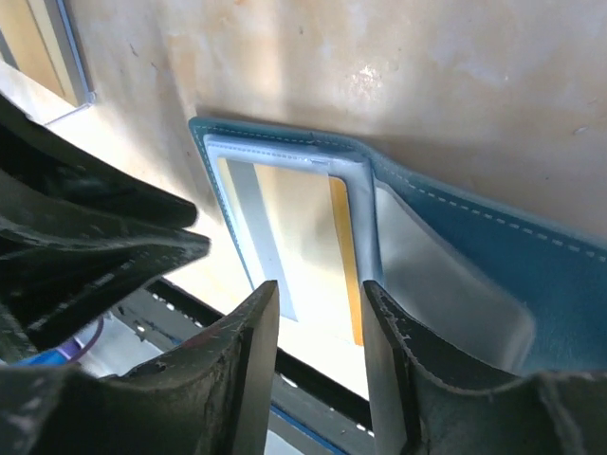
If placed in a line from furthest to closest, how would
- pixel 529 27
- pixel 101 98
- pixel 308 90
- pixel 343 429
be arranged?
pixel 343 429
pixel 101 98
pixel 308 90
pixel 529 27

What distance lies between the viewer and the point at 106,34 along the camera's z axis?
0.174 m

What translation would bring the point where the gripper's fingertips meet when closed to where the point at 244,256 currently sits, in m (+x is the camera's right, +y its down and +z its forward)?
(-0.032, -0.009, 0.036)

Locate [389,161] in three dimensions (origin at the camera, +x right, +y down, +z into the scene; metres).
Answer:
(0.026, -0.020, 0.121)

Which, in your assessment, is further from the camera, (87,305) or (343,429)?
(343,429)

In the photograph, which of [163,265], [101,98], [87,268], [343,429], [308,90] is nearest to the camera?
[308,90]

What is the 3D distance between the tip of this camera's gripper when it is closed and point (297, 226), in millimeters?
24

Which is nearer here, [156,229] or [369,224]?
[369,224]

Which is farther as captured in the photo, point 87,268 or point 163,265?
point 163,265

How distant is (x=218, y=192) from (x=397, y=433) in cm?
12.4

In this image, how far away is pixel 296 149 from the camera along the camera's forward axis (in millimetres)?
132

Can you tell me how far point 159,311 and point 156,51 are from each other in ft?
0.875

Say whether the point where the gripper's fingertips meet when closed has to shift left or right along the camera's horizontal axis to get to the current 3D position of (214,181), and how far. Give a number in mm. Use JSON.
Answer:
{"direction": "left", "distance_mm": 43}

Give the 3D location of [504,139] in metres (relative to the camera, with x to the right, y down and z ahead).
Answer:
(0.049, -0.022, 0.097)

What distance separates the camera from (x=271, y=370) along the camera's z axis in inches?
4.88

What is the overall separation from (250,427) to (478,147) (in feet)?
0.288

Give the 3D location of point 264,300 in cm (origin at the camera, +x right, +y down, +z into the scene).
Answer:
(-1.1, 2.1, 11.7)

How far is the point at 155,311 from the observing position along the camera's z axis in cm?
38.1

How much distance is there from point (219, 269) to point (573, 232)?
0.626 ft

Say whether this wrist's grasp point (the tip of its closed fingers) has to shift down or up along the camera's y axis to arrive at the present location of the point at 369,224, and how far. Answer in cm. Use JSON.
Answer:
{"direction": "up", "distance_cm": 2.3}

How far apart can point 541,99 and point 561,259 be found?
0.143ft

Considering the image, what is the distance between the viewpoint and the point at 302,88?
12.7cm

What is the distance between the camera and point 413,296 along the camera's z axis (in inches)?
5.44

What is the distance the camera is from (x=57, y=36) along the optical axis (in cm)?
18.2

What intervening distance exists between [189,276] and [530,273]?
0.225m

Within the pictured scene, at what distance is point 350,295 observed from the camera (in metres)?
0.158

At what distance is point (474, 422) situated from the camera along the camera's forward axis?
4.5 cm
